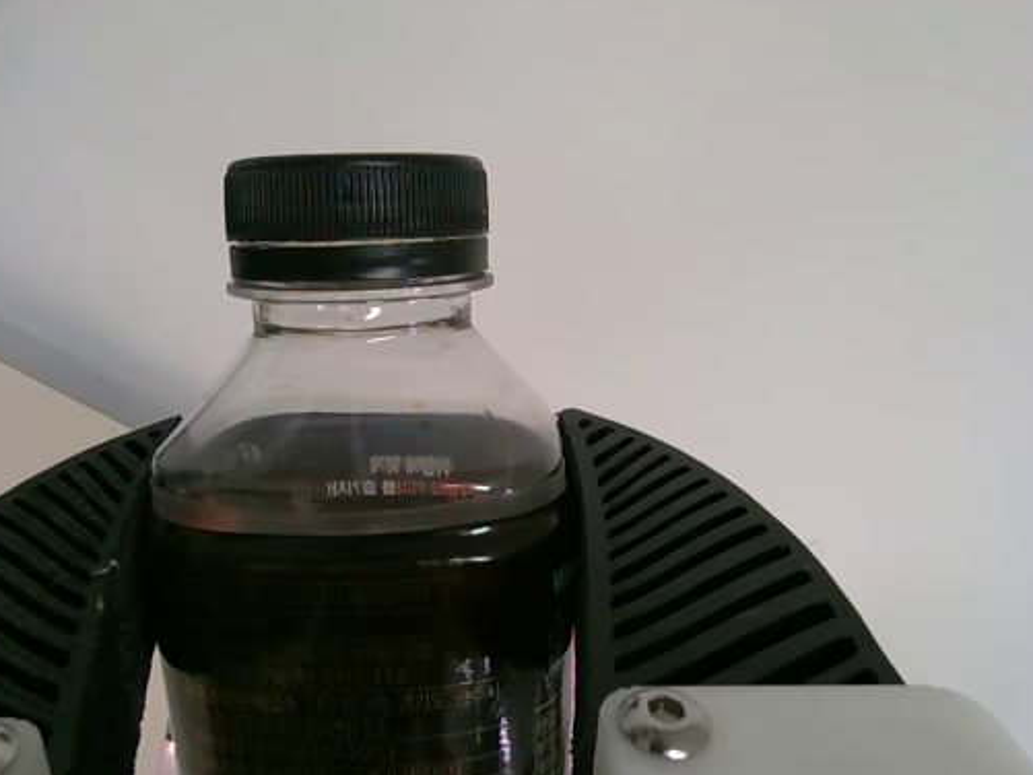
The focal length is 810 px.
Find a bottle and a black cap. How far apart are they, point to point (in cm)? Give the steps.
Bottle: pixel (361, 565), depth ≈ 9.2 cm
Black cap: pixel (384, 219), depth ≈ 10.0 cm
Difference across the image ≈ 4.1 cm
Depth difference = 10.0 - 9.2 = 0.8 cm
Distance = √(difference across the image² + depth difference²) = √(4.1² + 0.8²) = 4.2 cm
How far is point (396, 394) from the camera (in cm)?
10.2
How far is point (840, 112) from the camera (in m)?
0.481
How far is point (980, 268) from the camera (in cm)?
55.4
